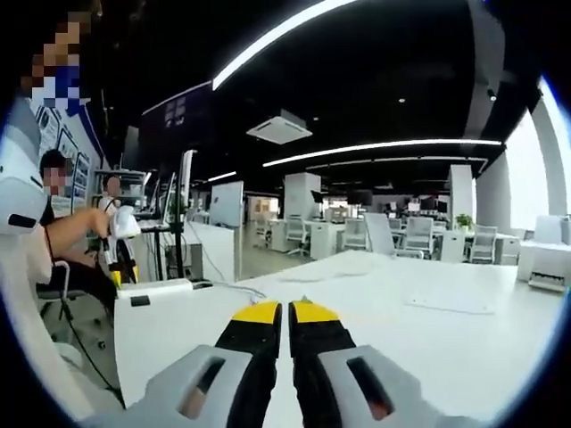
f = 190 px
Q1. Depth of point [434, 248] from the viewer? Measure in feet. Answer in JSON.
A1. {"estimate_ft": 7.9}

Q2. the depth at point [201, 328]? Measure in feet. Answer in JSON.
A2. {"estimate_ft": 0.9}

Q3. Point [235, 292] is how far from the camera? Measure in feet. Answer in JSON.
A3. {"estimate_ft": 1.6}

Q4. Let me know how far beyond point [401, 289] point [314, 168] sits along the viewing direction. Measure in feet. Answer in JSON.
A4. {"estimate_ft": 14.6}

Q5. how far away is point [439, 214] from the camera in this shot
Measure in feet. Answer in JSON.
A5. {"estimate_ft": 13.2}

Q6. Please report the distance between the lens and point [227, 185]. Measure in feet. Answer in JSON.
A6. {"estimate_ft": 8.7}

